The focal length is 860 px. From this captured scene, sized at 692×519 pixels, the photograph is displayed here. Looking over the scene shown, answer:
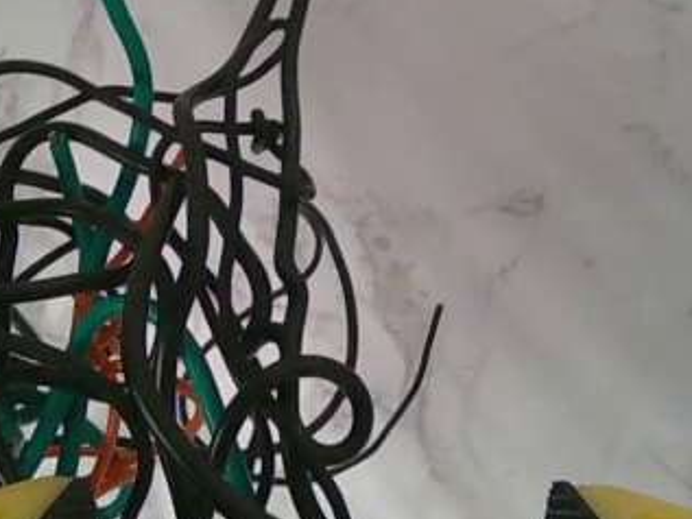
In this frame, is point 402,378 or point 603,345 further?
point 402,378

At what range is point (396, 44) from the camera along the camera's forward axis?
11.34 inches

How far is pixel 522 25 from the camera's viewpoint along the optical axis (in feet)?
0.872

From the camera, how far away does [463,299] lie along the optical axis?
9.57 inches

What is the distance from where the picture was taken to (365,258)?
0.264 m

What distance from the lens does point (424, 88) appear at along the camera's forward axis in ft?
0.905

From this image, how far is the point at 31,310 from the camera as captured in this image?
33.0cm

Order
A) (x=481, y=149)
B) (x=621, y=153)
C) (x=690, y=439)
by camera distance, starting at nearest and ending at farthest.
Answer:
1. (x=690, y=439)
2. (x=621, y=153)
3. (x=481, y=149)

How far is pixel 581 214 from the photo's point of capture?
0.234 metres

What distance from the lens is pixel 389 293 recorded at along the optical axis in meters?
0.256

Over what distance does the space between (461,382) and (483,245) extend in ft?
0.129

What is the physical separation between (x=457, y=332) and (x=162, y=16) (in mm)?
202

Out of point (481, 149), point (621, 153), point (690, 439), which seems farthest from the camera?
point (481, 149)

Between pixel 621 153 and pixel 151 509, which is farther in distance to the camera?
pixel 151 509

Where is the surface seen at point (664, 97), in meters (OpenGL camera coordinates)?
(0.087, 0.044, -0.234)

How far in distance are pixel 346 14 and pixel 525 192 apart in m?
0.105

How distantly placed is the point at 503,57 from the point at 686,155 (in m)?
0.067

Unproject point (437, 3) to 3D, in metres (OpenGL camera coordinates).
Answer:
(0.031, 0.087, -0.286)

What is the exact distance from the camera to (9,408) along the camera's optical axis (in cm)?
12.0

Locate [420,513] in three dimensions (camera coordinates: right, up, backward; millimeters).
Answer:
(19, -65, -228)

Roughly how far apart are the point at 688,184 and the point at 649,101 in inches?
1.10

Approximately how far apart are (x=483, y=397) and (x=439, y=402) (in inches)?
0.49

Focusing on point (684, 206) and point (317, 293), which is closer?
point (684, 206)
